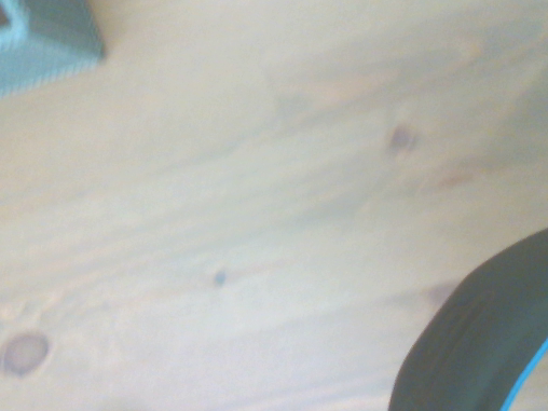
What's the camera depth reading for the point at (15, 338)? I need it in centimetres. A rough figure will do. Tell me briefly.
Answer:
Depth: 34 cm.
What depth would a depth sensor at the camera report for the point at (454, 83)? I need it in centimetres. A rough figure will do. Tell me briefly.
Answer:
30 cm from the camera.
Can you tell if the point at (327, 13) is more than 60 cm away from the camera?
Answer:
no
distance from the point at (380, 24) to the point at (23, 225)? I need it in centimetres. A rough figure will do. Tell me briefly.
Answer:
Estimated: 21 cm.
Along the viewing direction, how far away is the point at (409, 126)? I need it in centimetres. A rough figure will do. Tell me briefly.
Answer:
Approximately 31 cm.
